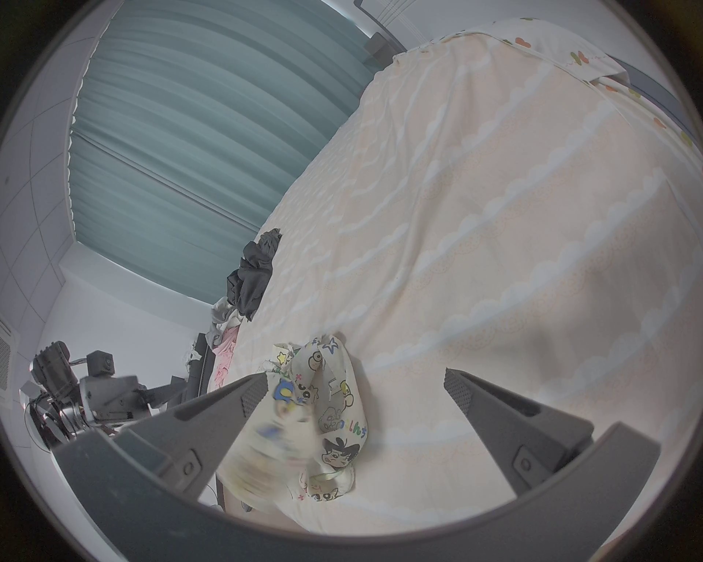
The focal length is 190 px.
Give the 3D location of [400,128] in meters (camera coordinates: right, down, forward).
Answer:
(0.081, -0.249, 0.252)

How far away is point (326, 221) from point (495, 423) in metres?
0.438

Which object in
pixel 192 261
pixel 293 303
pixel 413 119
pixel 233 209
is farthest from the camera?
pixel 192 261

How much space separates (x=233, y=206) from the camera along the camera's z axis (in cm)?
143.7

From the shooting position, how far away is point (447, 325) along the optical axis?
0.151m

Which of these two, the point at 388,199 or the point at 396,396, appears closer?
the point at 396,396

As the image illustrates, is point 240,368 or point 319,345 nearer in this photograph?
point 319,345

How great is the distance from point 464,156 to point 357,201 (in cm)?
21.1

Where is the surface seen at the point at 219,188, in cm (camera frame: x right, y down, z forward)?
(-109.4, -77.3, 128.2)

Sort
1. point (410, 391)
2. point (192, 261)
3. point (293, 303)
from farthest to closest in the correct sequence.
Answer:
point (192, 261) > point (293, 303) > point (410, 391)

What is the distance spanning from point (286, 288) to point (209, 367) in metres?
2.421

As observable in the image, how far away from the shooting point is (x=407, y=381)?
0.159 m

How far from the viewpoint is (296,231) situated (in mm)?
593

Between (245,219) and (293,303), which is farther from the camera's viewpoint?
(245,219)

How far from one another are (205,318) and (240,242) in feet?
4.460

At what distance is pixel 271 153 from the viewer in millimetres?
1177

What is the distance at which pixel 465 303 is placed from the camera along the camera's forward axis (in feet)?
0.477

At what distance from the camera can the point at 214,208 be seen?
138.9 cm

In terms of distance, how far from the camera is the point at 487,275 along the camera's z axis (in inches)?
5.38

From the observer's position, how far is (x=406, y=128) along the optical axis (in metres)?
0.236

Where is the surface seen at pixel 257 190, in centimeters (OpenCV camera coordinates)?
(-77.1, -75.8, 138.1)

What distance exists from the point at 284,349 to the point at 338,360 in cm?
16.4

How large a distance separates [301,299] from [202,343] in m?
2.591
